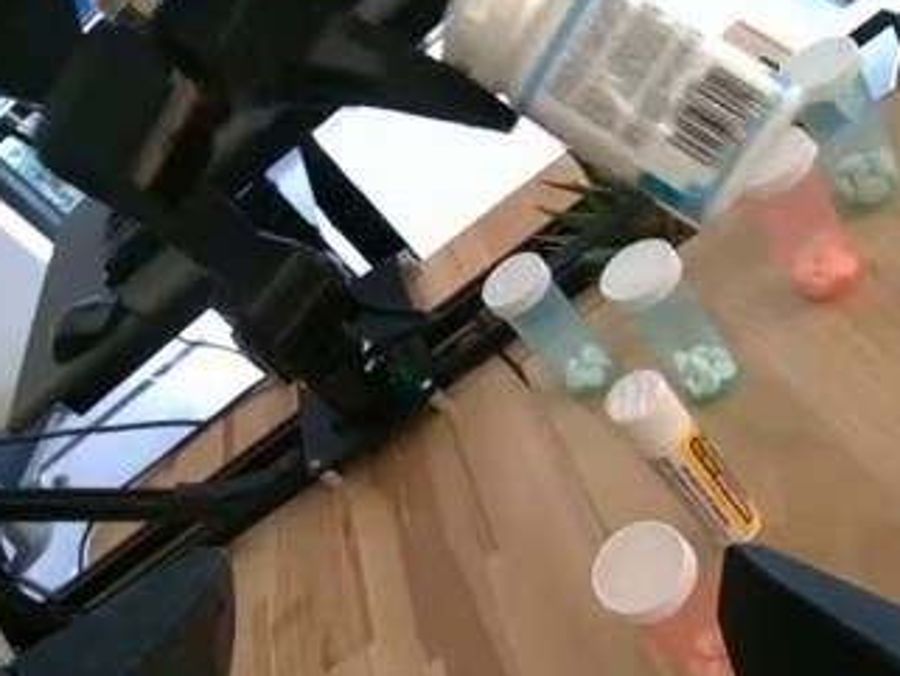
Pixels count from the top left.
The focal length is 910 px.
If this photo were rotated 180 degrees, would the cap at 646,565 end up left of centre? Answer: yes
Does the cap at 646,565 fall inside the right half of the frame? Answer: yes
